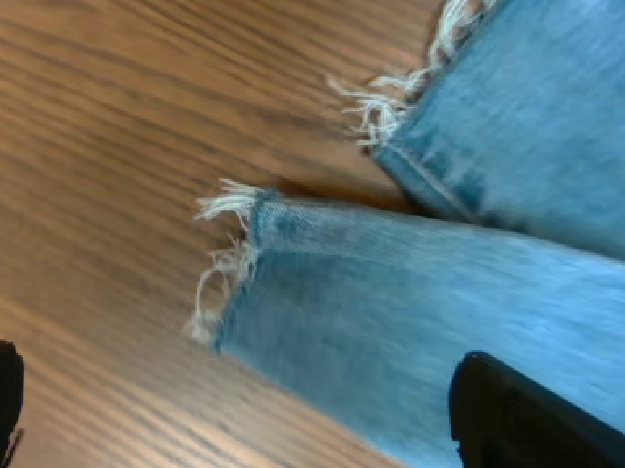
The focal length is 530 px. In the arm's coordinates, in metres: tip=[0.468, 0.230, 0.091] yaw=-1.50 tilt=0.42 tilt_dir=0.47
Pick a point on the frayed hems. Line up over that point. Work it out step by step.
Frayed hems: pixel (260, 221)
Spot straight below the gripper: (284, 261)
Gap right in the image ~ -0.009 m
Gap up in the image ~ 0.014 m
Image right, in the arm's axes = (cos(yaw), sin(yaw)) = (cos(-1.50), sin(-1.50)) = (0.071, -0.997)
Image up, in the arm's axes = (-sin(yaw), cos(yaw)) = (0.997, 0.071)
Move = gap right * image right + gap up * image up = -0.009 * (0.071, -0.997) + 0.014 * (0.997, 0.071) = (0.013, 0.010) m
New position = tip + move = (0.468, 0.230) + (0.013, 0.010) = (0.481, 0.240) m
Distance to move = sqrt(0.013**2 + 0.010**2) = 0.016 m
Lined up to begin with (within 0.02 m)? 0.016 < 0.02, so yes
